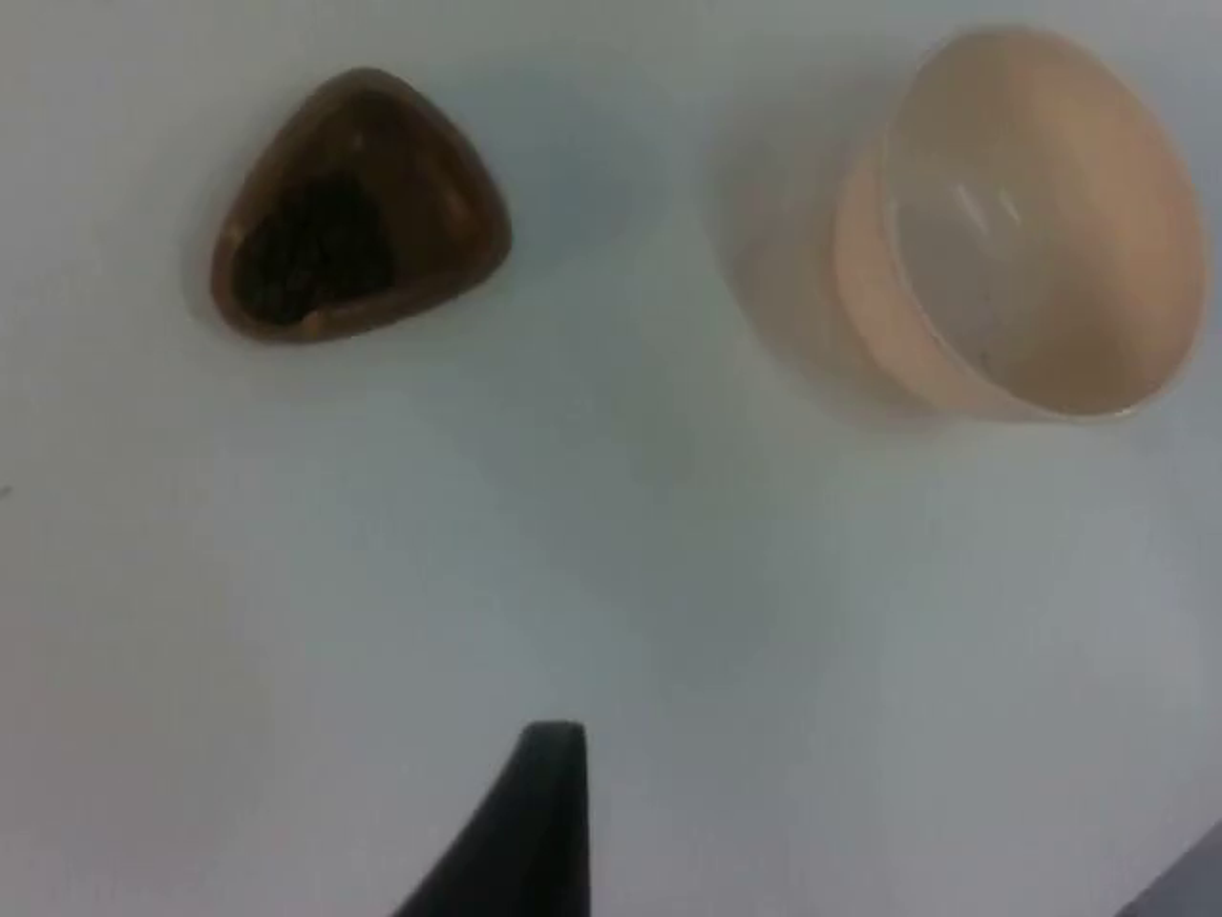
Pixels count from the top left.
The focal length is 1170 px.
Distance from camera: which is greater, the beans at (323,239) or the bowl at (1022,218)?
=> Farther: the bowl
